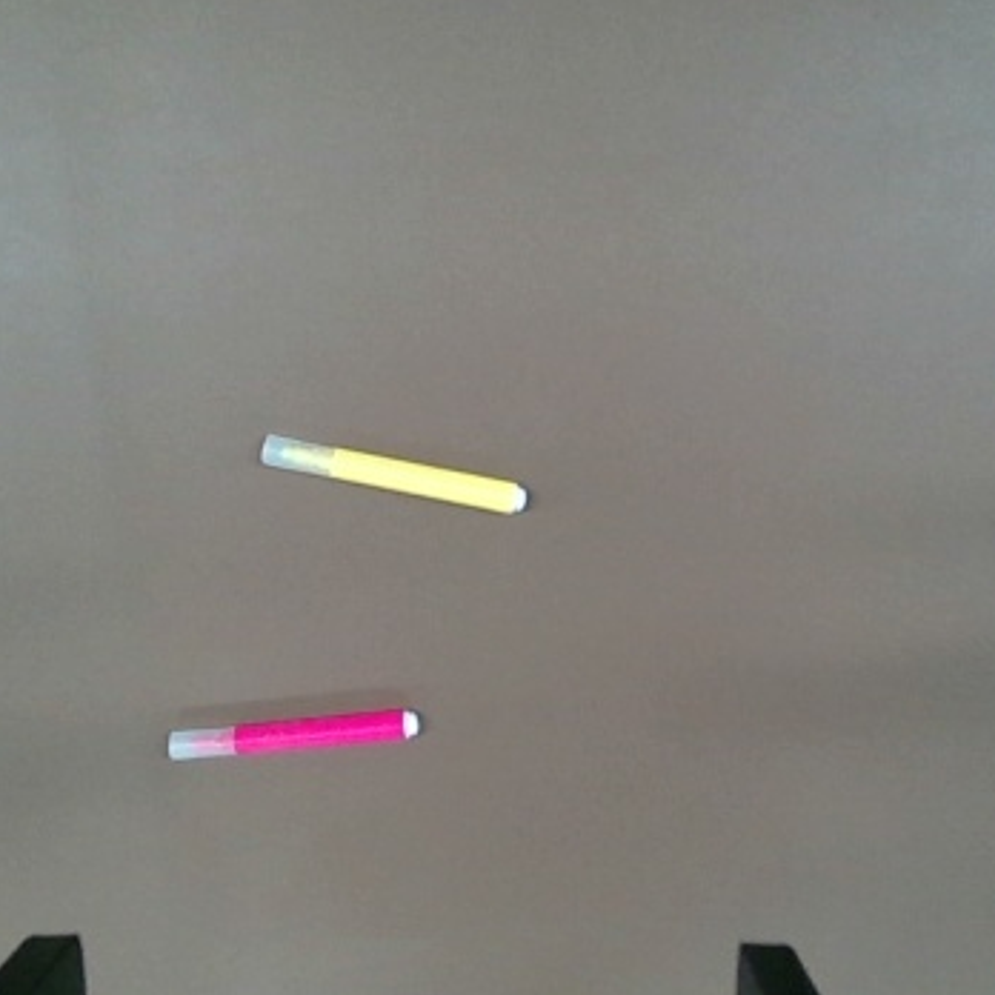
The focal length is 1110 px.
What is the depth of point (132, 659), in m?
0.587
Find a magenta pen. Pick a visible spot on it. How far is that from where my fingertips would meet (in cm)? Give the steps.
Where the fingertips would meet: at (423, 970), depth ≈ 16.4 cm
Magenta pen: at (295, 736), depth ≈ 59.4 cm
Forward = object depth - fingertip depth = 59.4 - 16.4 = 43.0 cm
Right of the fingertips ≈ -9.7 cm
Down from the fingertips ≈ 3.1 cm
Total distance = √(forward² + right² + down²) = √(43.0² + (-9.7)² + 3.1²) = 44.2 cm
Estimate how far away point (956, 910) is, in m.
0.614
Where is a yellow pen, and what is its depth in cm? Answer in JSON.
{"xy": [393, 476], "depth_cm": 55.5}
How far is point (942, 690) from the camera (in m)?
0.584
